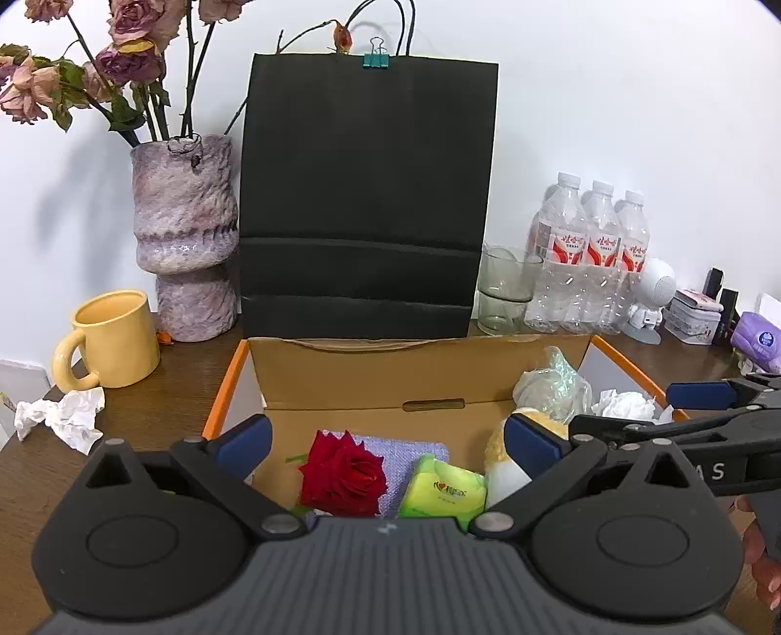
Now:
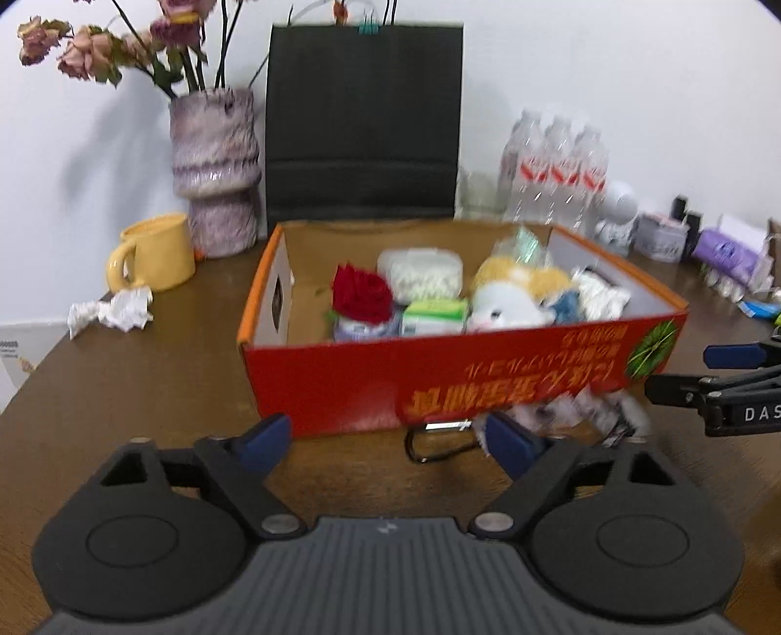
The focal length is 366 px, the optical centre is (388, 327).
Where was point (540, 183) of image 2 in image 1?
[574, 265]
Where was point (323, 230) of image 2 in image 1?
[302, 349]
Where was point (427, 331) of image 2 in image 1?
hidden
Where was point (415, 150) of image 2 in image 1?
[429, 230]
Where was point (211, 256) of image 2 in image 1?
[180, 340]
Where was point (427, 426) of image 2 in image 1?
out of view
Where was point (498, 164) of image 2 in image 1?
[525, 236]
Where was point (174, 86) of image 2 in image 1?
[136, 130]
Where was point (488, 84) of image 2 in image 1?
[520, 138]
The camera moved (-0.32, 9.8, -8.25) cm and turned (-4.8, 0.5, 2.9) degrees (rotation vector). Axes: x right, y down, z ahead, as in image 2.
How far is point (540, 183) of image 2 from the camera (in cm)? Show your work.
In image 1: (574, 265)
Lens distortion: too large to triangulate
Depth ≈ 52.2 cm
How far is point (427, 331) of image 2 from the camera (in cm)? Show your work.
In image 1: hidden, so can't triangulate
Depth ≈ 26.7 cm
